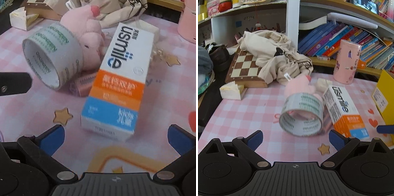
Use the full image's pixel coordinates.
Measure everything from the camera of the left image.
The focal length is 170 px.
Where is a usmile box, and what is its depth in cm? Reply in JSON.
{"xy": [118, 80], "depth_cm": 17.9}
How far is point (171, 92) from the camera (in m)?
0.237
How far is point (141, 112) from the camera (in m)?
0.214
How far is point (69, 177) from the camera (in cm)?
5.5
